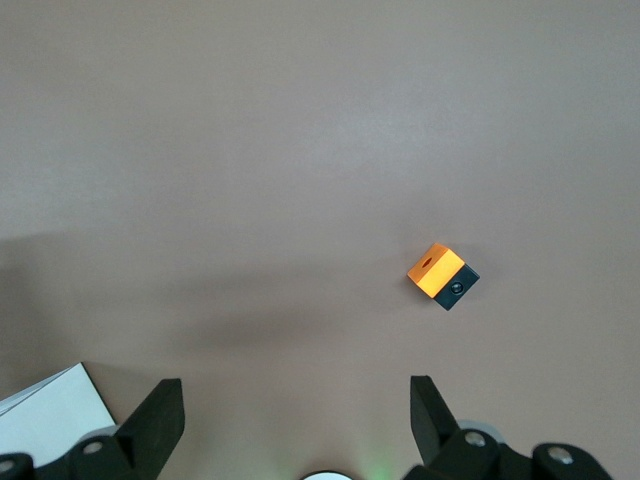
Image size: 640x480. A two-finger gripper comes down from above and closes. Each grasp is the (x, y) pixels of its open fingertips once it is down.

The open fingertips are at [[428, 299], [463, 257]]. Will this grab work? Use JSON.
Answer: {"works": true}

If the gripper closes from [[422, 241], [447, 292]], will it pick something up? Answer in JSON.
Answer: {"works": false, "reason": "finger_hits_object"}

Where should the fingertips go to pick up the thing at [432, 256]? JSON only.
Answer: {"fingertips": [[423, 297], [464, 255]]}

